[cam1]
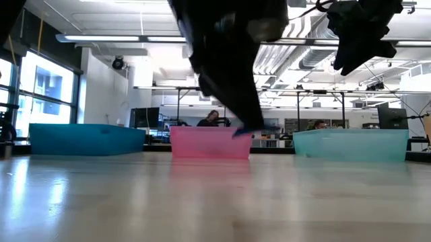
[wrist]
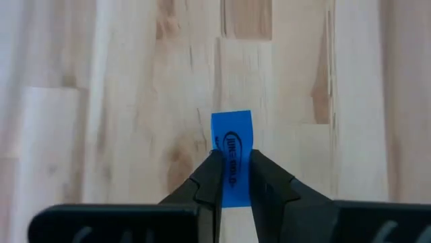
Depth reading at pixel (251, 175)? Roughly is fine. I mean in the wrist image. approximately 9 centimeters
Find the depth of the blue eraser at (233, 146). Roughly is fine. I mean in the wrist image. approximately 10 centimeters
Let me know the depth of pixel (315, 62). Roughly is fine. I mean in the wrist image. approximately 16 centimeters
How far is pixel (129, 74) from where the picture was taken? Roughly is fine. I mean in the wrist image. approximately 16 centimeters
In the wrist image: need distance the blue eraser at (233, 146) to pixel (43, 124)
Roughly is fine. approximately 14 centimeters
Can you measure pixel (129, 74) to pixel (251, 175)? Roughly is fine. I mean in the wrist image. approximately 12 centimeters
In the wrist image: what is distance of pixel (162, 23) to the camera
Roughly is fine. approximately 16 centimeters
